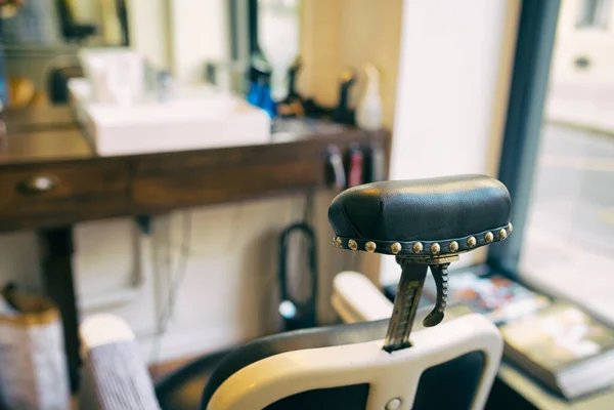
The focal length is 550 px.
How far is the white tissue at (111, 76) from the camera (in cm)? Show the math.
Edges: (79, 59), (143, 59)
Real size ~ 20.4 cm
Size in the image = 143 - 79 = 64 px
Depth = focal length * real size / size in the image = 550 * 20.4 / 64 = 175.3 cm
